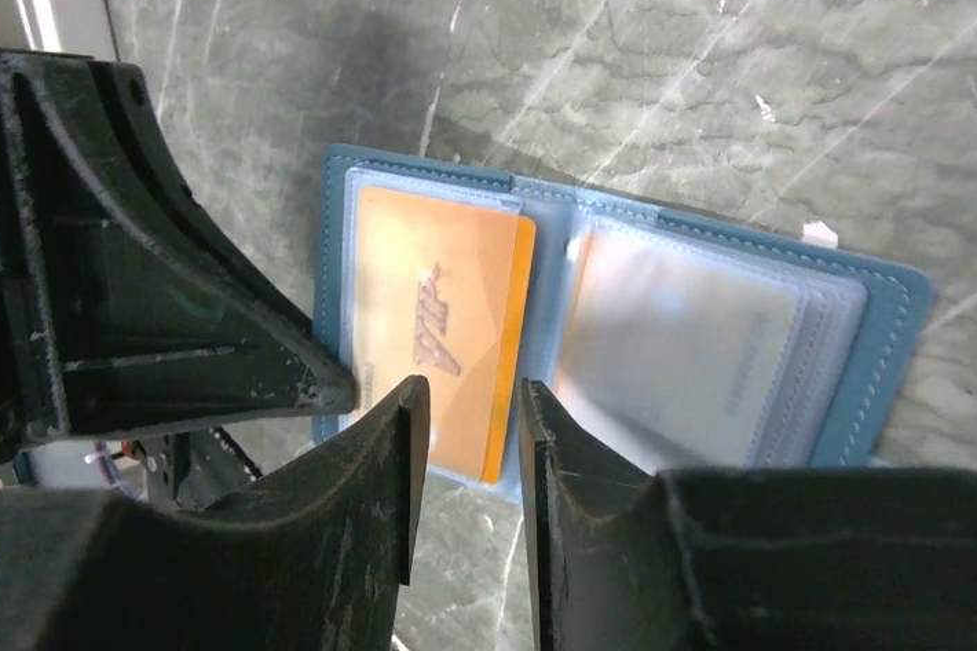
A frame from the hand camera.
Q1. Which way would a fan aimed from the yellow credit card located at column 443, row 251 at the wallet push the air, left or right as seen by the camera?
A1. right

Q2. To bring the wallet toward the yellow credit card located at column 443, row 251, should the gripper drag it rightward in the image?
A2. no

